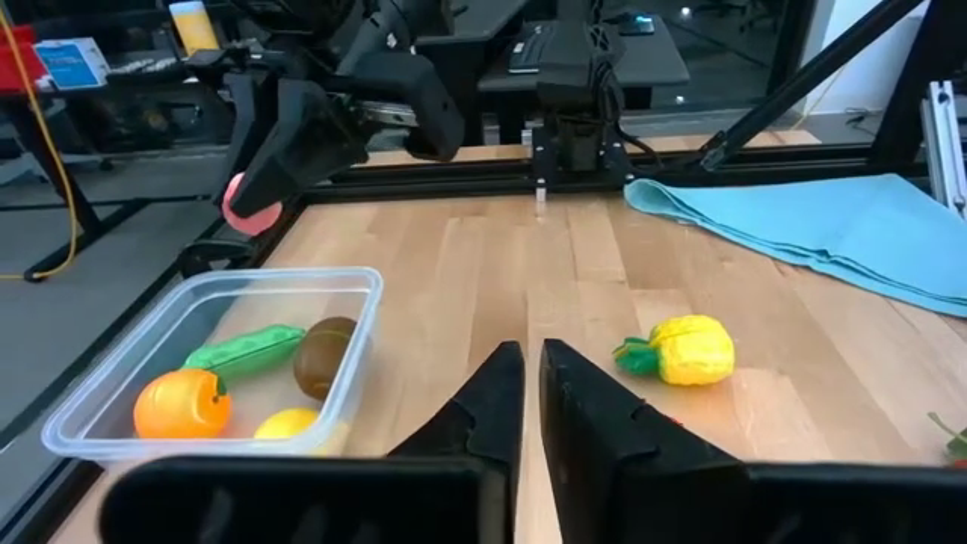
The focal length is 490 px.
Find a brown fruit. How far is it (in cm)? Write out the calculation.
Position in the image: (324, 352)
Edges: (302, 392), (337, 316)
Span in the image = sqrt((337 - 302)^2 + (392 - 316)^2) = 84 px
Real span: about 5.8 cm
Depth = focal length * real span / span in the image = 490 * 5.8 / 84 = 33.8 cm
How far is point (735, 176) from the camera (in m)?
0.57
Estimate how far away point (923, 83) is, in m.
0.51
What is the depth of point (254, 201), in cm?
26.3
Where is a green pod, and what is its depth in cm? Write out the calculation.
Position in the image: (247, 351)
Edges: (240, 336), (252, 375)
Span in the image = sqrt((252 - 240)^2 + (375 - 336)^2) = 41 px
Real span: about 3.2 cm
Depth = focal length * real span / span in the image = 490 * 3.2 / 41 = 38.2 cm
